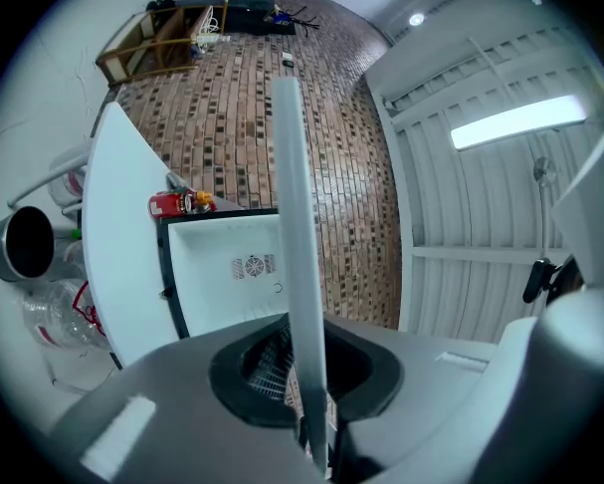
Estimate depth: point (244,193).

About 30.3 inches from the camera.

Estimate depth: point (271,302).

About 26.4 inches from the camera.

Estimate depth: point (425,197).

About 59.6 inches from the camera.

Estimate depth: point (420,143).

About 55.0 inches from the camera.

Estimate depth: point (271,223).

About 25.4 inches from the camera.

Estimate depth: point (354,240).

About 43.7 inches from the camera.

